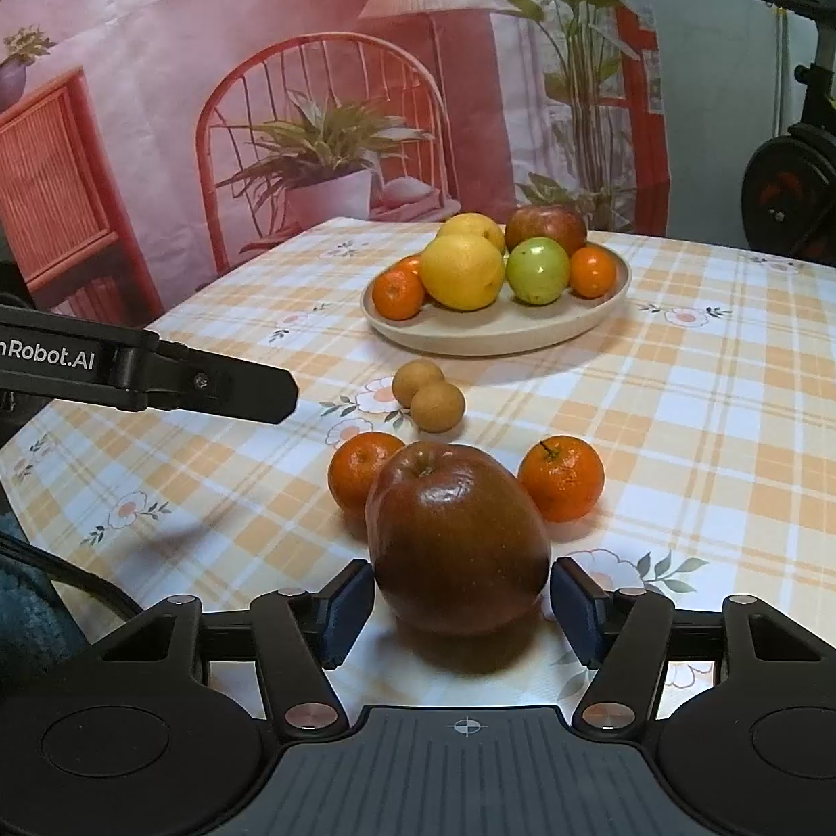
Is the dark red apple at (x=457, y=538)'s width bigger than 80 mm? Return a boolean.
false
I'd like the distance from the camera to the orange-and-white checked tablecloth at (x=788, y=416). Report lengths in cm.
roughly 23.0 cm
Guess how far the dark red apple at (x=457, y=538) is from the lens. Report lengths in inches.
roughly 5.0 in
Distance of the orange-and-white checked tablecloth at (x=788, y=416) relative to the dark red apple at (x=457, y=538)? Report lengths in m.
roughly 0.208 m
